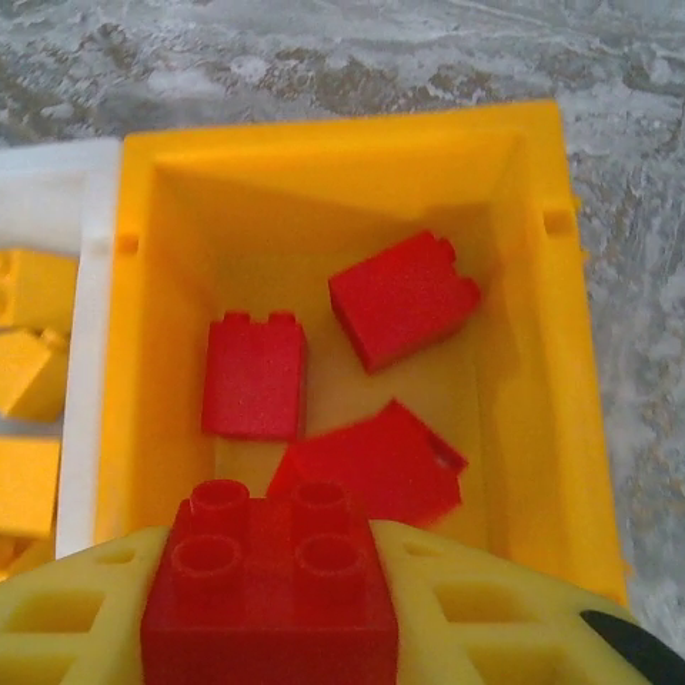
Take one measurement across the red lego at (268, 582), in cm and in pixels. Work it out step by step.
Real size ~ 3.0 cm
Endpoints: (154, 582), (386, 582)
Size in pixels = 386 - 154 = 232 px
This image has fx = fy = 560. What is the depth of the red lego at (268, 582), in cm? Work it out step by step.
Distance = focal length * real size / size in pixels = 560 * 3.0 / 232 = 7.2 cm
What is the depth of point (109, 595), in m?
0.069
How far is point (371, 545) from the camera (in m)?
0.081
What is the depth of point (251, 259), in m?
0.214
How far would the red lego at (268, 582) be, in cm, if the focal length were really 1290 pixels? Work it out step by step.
Distance = focal length * real size / size in pixels = 1290 * 3.0 / 232 = 16.7 cm
